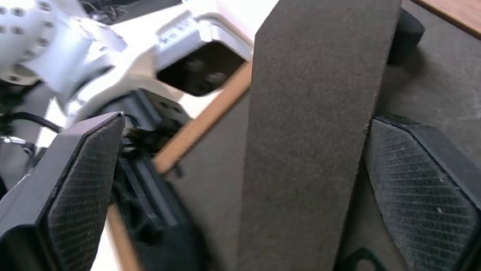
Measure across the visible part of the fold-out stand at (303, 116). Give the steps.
Actual size ≈ 3.4 cm
Opposite edges: (249, 102), (366, 132)
Apparent size = sqrt((366 - 249)^2 + (132 - 102)^2) = 121 px
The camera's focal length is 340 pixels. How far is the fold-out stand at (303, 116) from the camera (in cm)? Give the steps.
Distance from the camera = focal length * actual size / apparent size = 340 * 3.4 / 121 = 9.6 cm
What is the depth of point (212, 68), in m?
0.172
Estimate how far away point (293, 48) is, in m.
0.104
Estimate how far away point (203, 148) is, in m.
0.143
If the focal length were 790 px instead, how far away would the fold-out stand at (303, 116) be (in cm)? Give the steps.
Distance from the camera = focal length * actual size / apparent size = 790 * 3.4 / 121 = 22.2 cm
